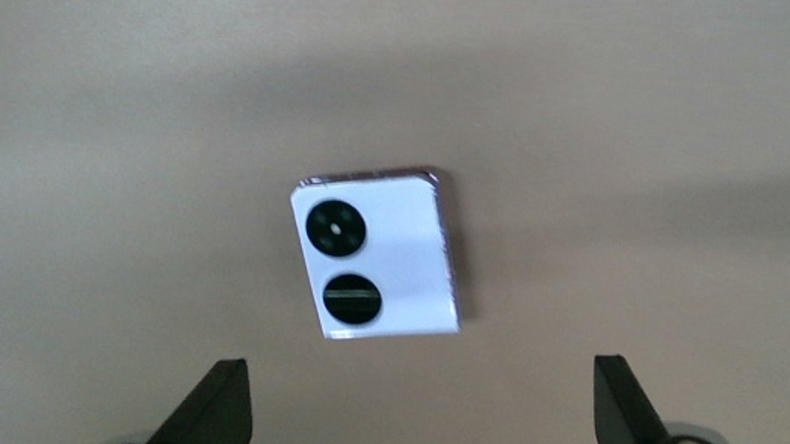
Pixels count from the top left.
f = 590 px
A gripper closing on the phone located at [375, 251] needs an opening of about 7.4 cm.
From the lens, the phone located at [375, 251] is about 28.7 cm away.
